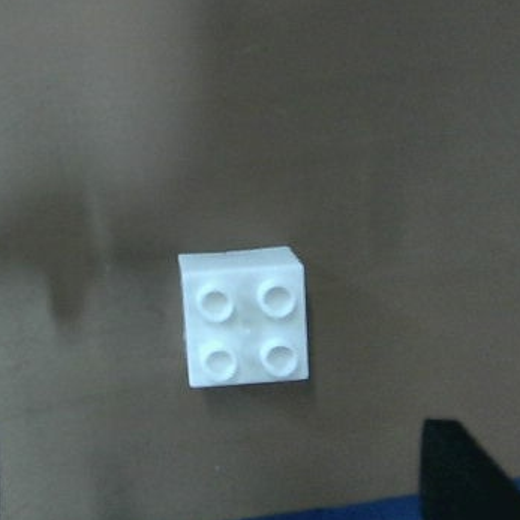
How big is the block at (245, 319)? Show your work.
Physical size ≈ 3.3 cm
Edge pixels: (240, 251), (250, 382)
Apparent size = √((250 - 240)² + (382 - 251)²) = 131 px
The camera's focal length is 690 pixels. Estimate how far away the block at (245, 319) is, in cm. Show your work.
Distance = focal length × physical size / apparent size = 690 × 3.3 / 131 = 17.4 cm
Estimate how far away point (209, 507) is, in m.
0.20
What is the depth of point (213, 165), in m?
0.18
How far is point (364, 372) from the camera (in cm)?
19.2
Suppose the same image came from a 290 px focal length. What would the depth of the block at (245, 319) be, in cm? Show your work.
Distance = focal length × physical size / apparent size = 290 × 3.3 / 131 = 7.3 cm
